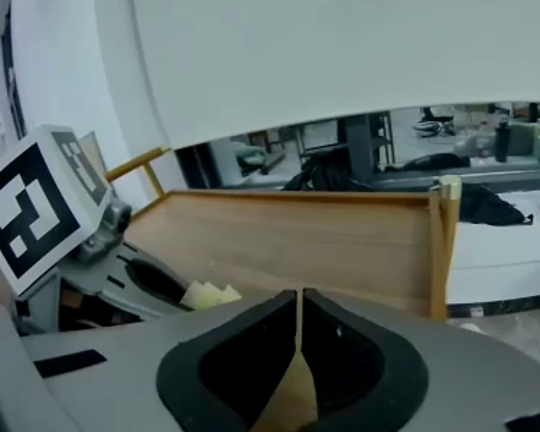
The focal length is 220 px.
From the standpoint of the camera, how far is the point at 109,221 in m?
0.146

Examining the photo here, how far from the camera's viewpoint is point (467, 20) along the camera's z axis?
0.312 m

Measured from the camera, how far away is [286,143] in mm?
4212

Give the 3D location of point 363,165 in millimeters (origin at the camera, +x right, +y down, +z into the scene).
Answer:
(333, -178, 724)

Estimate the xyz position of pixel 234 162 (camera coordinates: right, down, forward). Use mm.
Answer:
(-257, -376, 1528)

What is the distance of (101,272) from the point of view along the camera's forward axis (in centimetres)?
12.3

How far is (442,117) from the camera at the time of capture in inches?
103.64

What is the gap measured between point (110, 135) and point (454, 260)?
1.428 meters

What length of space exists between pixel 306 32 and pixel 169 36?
615 millimetres

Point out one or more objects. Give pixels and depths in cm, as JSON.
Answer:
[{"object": "cloth", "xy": [207, 294], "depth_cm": 17.8}]

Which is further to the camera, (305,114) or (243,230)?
(305,114)

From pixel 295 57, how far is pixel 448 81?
1.562 ft

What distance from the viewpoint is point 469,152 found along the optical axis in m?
0.837

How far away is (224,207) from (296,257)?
0.752ft

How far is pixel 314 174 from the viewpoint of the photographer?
0.800 metres

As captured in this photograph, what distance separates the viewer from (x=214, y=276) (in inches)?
10.77

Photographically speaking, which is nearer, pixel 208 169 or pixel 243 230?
pixel 243 230

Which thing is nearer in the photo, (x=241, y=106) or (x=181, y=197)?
(x=181, y=197)
